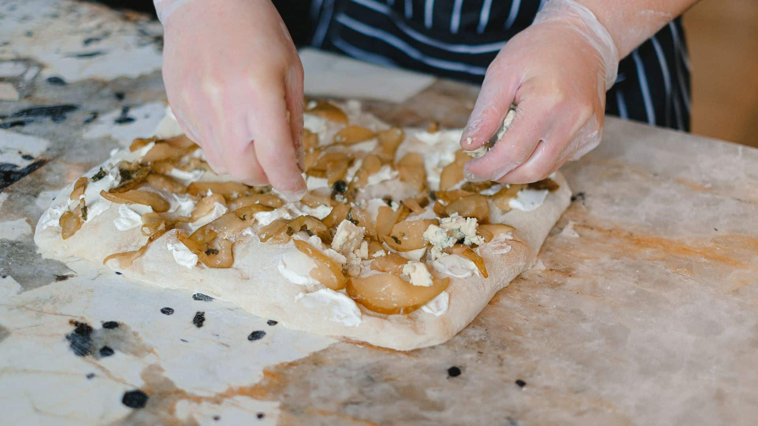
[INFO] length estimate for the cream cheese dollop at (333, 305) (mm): 38
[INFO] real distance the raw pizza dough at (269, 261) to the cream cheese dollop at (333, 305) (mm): 53
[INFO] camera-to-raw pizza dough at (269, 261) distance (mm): 516
